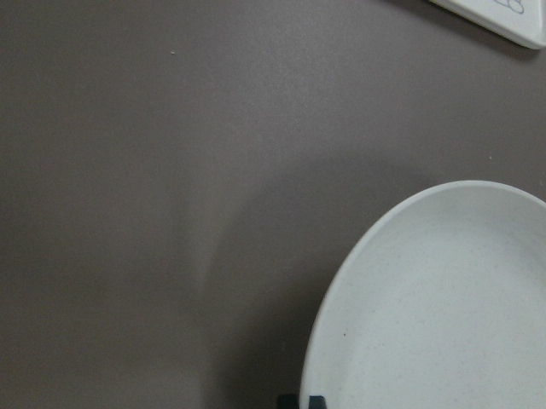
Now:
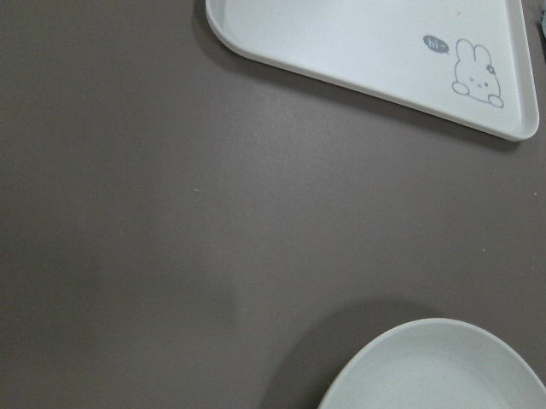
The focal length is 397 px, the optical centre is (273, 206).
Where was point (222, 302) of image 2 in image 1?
[199, 178]
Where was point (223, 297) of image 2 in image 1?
[200, 173]
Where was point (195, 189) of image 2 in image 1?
[173, 53]
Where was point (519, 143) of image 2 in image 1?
[539, 52]
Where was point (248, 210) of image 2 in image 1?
[233, 83]
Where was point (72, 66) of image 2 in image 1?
out of view
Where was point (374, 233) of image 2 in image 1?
[373, 125]
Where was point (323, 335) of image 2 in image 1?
[311, 225]
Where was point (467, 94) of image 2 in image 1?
out of view
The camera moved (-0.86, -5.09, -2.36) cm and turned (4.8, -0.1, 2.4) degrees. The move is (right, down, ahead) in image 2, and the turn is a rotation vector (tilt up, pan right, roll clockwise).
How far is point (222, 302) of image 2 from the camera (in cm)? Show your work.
Match in image 1: (199, 178)
Lens distortion: small
Without the rotation = (199, 178) rotated by (-4.8, 0.1, -2.4) degrees = (199, 214)
Parallax in y = 214 - 302 = -88 px
Pixels from centre = 214 - 206 = 8 px
Depth = (focal length × move down - pixels from centre × move ahead) / parallax = (397 × (-5.09) - 8 × (-2.36)) / (-88) = (-2020.73 - (-18.88)) / (-88) = -2001.85 / (-88) = 22.7 cm
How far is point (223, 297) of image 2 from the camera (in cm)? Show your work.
Match in image 1: (200, 173)
Lens distortion: small
Without the rotation = (200, 173) rotated by (-4.8, 0.1, -2.4) degrees = (200, 209)
Parallax in y = 209 - 297 = -88 px
Pixels from centre = 209 - 206 = 3 px
Depth = (focal length × move down - pixels from centre × move ahead) / parallax = (397 × (-5.09) - 3 × (-2.36)) / (-88) = (-2020.73 - (-7.08)) / (-88) = -2013.65 / (-88) = 22.9 cm
